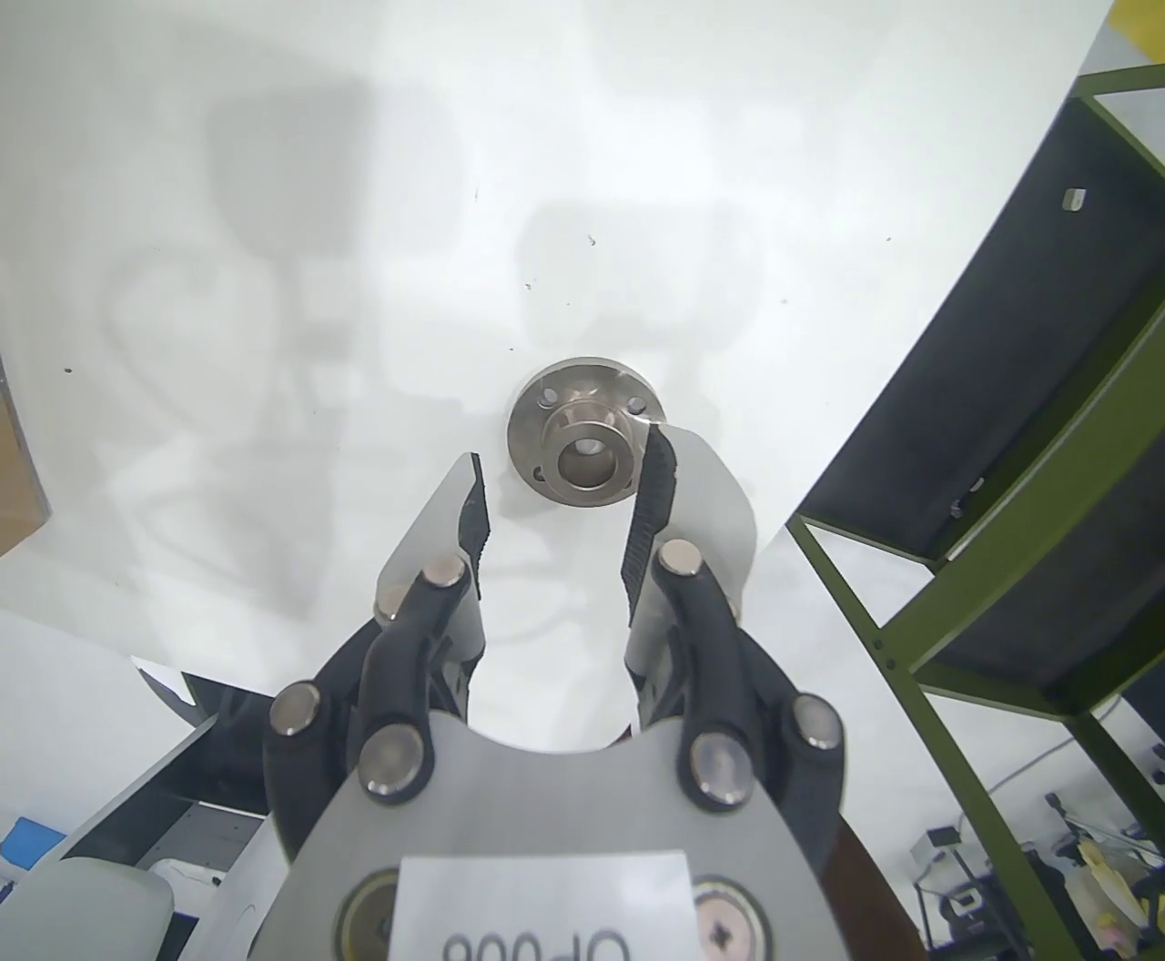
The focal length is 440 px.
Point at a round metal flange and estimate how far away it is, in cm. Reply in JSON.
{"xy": [576, 435], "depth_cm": 13.5}
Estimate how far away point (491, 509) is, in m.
0.176
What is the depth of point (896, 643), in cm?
45.9
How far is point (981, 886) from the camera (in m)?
1.705
